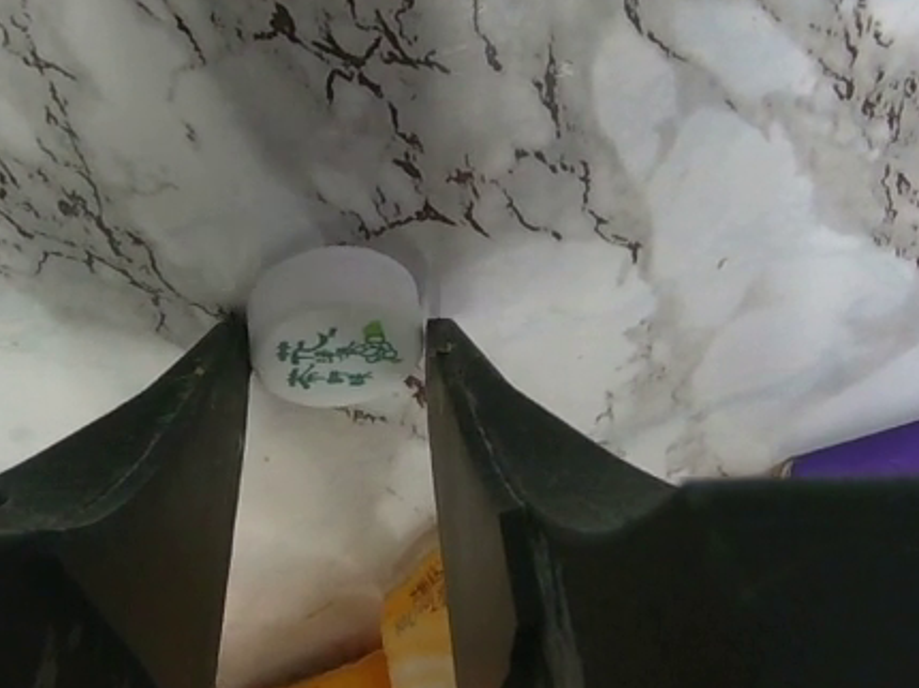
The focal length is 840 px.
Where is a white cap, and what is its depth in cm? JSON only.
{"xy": [336, 321], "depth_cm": 13.5}
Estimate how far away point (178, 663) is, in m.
0.093
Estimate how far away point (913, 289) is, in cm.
16.8
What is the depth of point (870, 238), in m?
0.155
